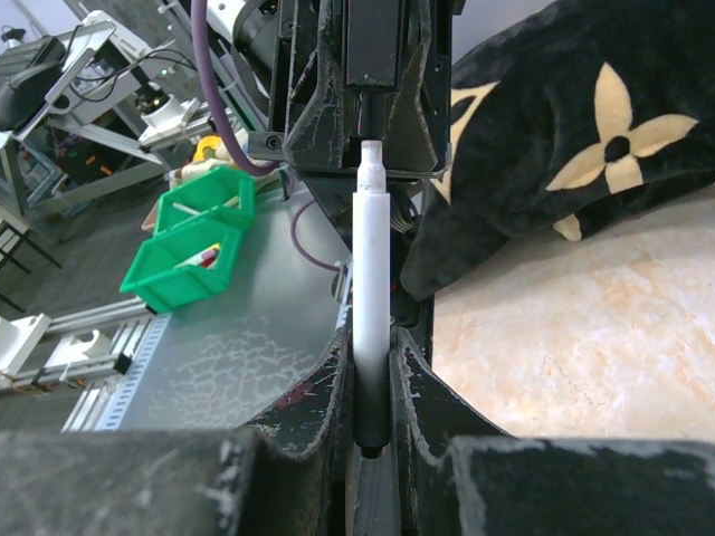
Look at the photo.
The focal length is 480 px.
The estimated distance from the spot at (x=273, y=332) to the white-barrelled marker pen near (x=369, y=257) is 60.1 cm.
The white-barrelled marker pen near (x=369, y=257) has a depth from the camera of 11.7 cm.
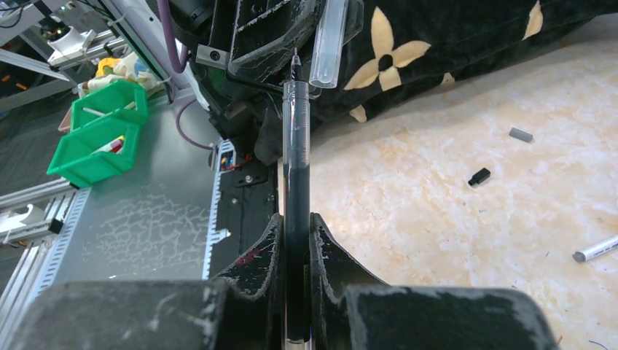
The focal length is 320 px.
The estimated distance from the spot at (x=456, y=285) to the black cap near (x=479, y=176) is 17.0 cm.
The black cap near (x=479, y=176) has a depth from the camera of 47.4 cm.
